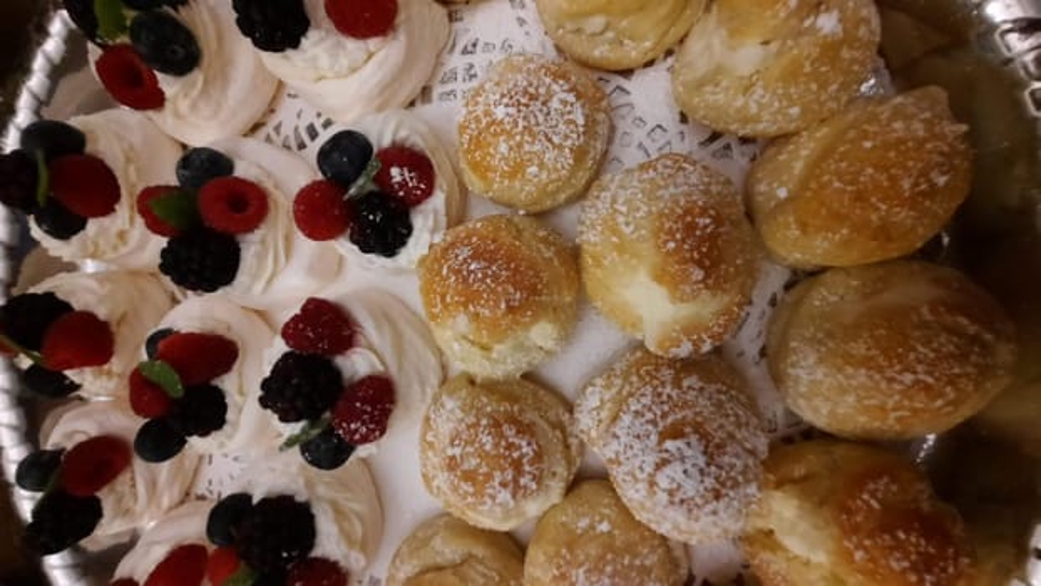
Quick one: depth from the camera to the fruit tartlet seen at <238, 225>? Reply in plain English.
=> Somewhere near 26.2 centimetres.
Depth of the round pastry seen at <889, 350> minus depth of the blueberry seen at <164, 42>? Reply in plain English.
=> I'd say -4.1 centimetres.
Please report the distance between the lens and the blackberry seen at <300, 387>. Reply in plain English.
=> Looks like 23.9 centimetres.
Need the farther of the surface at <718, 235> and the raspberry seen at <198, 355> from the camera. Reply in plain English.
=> Probably the raspberry seen at <198, 355>.
